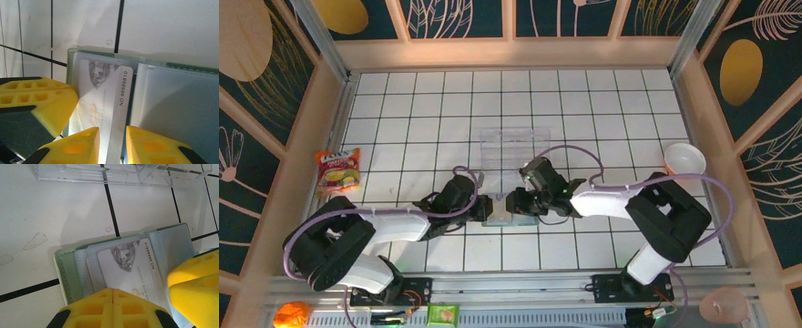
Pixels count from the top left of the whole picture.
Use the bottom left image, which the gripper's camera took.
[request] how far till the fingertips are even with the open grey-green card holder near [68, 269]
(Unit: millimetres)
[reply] 6 millimetres in the pointing direction.
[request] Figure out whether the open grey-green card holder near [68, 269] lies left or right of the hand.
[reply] Looks like left.
